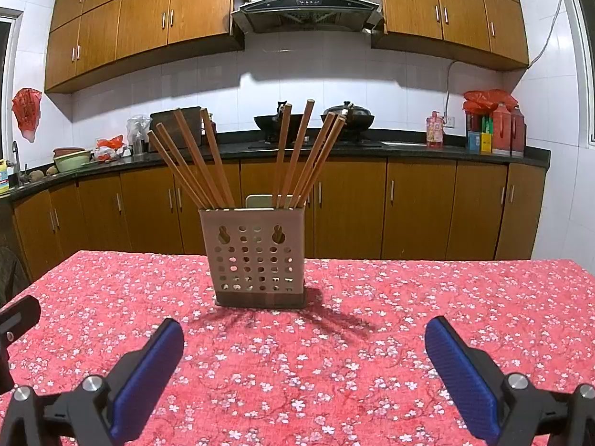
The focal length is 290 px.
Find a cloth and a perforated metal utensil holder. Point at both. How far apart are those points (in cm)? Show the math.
Cloth: pixel (310, 427), depth ≈ 21.8 cm
Perforated metal utensil holder: pixel (254, 248), depth ≈ 36.2 cm
Gap in the image plane ≈ 16.6 cm
Depth gap = 36.2 - 21.8 = 14.4 cm
Total distance = sqrt(gap in the image plane^2 + depth gap^2) = sqrt(16.6^2 + 14.4^2) = 22.0 cm
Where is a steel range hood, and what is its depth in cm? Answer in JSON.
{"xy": [307, 3], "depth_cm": 121.8}
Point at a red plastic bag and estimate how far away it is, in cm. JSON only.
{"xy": [479, 102], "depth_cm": 161.1}
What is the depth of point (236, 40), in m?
1.489
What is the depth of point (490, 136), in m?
1.630
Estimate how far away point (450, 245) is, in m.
1.591
